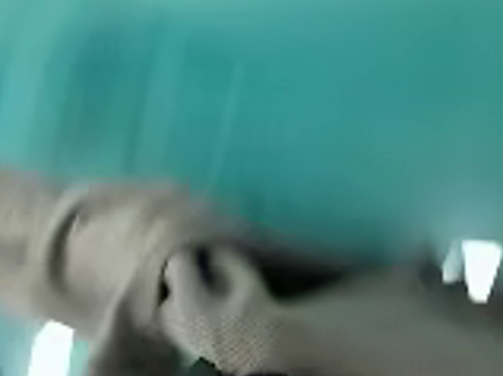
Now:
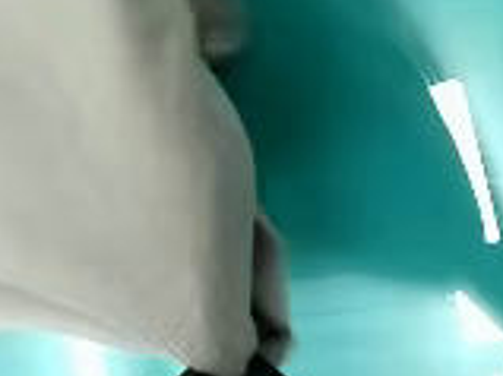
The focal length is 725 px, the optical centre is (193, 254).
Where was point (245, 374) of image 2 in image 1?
on the gripper
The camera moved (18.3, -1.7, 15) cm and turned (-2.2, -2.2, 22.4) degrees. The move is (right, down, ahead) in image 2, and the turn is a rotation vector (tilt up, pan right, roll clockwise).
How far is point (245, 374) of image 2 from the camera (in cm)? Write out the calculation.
Match in image 1: it moves with the camera, so can't triangulate
Depth by eye ≈ 14.8 cm
